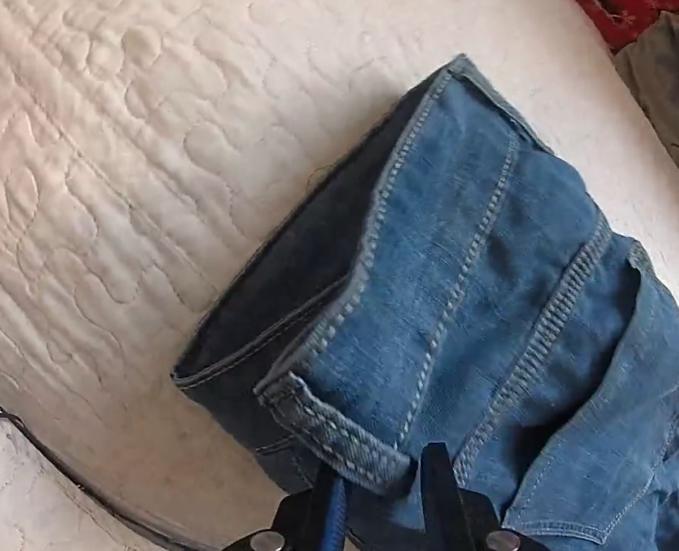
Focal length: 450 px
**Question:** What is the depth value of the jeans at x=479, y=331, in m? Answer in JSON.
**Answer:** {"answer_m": 0.142}

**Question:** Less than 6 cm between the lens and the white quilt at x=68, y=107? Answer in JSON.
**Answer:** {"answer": false}

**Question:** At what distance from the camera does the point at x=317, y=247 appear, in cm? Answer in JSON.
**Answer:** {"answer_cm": 13.8}

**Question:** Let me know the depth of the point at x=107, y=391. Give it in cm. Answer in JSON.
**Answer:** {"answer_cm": 13.1}

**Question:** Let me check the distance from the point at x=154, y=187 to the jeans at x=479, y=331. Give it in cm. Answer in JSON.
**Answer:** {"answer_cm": 11.7}

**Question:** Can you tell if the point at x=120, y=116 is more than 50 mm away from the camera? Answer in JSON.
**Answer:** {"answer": true}

